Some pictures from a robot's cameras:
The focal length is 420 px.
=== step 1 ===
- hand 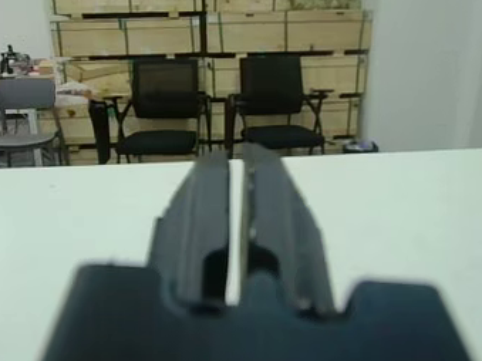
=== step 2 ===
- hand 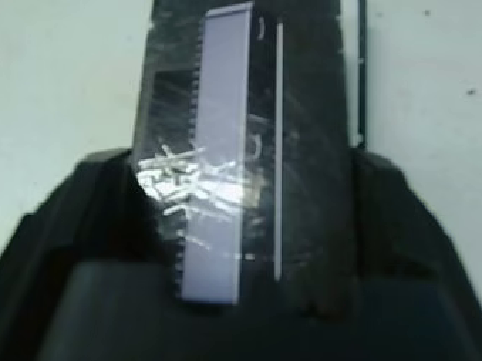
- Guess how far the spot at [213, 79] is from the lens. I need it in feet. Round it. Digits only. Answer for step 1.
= 10
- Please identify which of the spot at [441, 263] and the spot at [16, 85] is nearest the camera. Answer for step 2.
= spot at [441, 263]
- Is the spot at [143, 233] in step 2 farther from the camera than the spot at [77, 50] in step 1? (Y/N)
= N
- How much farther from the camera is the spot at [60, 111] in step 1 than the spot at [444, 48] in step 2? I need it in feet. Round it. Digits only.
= 9
